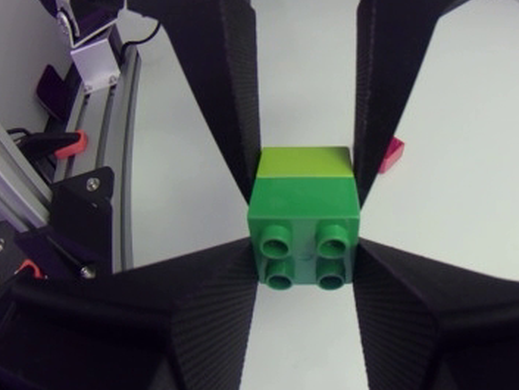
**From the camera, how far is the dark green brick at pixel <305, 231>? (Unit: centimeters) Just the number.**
9.2

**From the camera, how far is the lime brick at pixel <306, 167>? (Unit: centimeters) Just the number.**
11.0

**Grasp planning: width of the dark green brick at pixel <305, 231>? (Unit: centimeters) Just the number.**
3.1

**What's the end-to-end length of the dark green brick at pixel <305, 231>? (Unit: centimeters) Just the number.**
4.7

